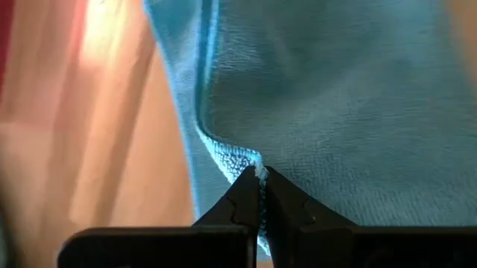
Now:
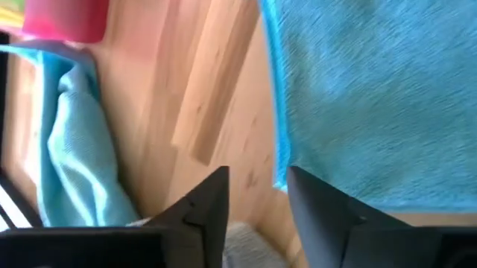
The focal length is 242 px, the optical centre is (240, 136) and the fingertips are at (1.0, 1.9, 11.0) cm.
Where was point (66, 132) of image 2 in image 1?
out of view
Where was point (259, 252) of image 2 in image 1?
out of view
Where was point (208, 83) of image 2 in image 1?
[102, 156]
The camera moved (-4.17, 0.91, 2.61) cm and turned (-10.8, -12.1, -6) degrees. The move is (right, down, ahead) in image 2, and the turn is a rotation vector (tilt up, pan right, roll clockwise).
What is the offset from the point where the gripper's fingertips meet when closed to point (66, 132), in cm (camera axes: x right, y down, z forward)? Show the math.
Same point in image 1: out of view, so can't triangulate
Depth ≈ 21.7 cm
Right of the camera ≈ -15.8 cm
Down from the camera ≈ -0.3 cm
From the fingertips = (right, down, depth) - fingertips = (-15.8, -0.3, 21.7) - (1.0, 1.9, 11.0) = (-16.8, -2.2, 10.7) cm
Between the fingers? no
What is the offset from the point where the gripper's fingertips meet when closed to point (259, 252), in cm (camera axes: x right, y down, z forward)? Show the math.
Same point in image 1: out of view, so can't triangulate
Depth ≈ 16.0 cm
Right of the camera = (x - centre x) × depth / focal length = (259 - 240) × 16.0 / 242 = 1.3 cm
Down from the camera = (y - centre y) × depth / focal length = (252 - 136) × 16.0 / 242 = 7.7 cm
From the fingertips = (right, down, depth) - fingertips = (1.3, 7.7, 16.0) - (1.0, 1.9, 11.0) = (0.3, 5.8, 5.0) cm
Between the fingers? no
